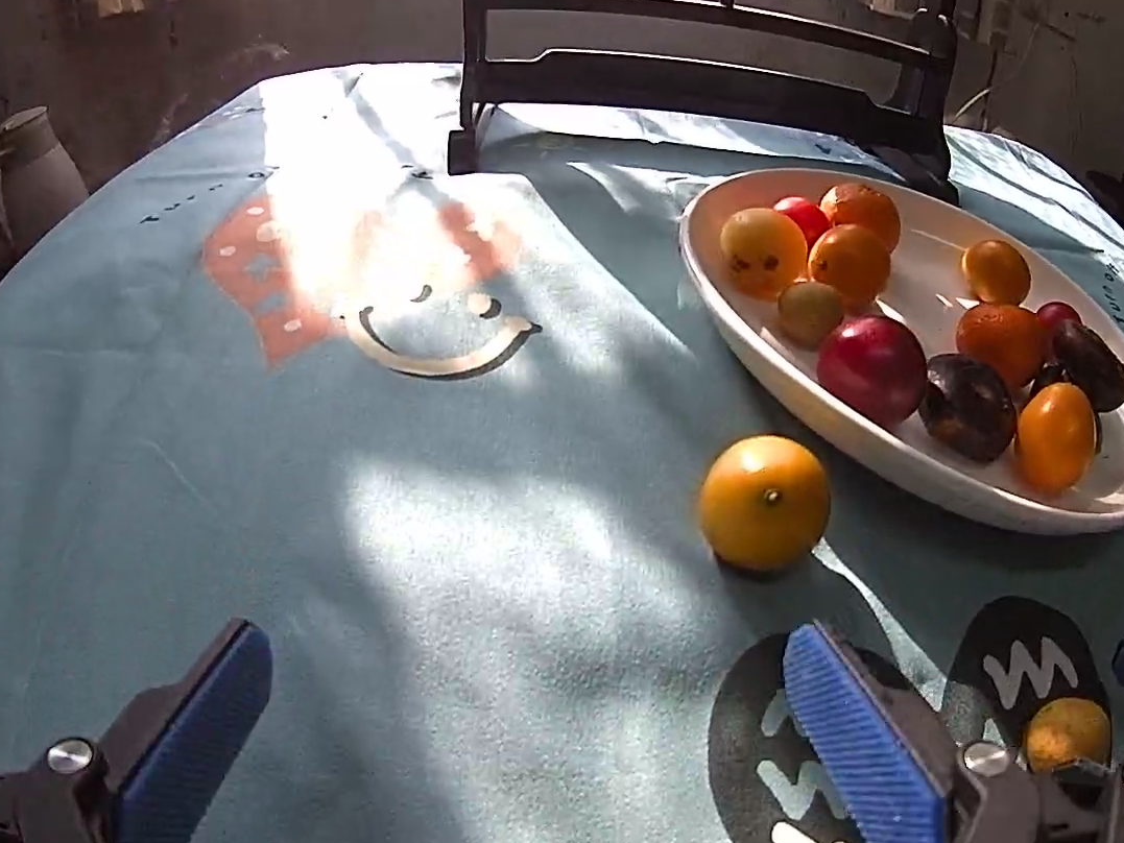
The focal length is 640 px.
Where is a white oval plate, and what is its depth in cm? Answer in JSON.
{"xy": [940, 478], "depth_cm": 15.7}
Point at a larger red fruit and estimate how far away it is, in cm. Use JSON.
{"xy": [870, 360], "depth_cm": 19.0}
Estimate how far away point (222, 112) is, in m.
0.467
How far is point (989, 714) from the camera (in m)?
0.138
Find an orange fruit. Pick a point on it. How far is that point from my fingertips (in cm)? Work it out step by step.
Where the fingertips would meet: pixel (524, 608), depth ≈ 13.1 cm
Orange fruit: pixel (766, 487), depth ≈ 15.6 cm
Ahead = object depth − fingertip depth = 15.6 − 13.1 = 2.5 cm
Right of the fingertips ≈ 6.2 cm
Down from the fingertips ≈ -2.3 cm
Distance = √(ahead² + right² + down²) = √(2.5² + 6.2² + (-2.3)²) = 7.1 cm
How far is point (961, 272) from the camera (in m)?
0.295
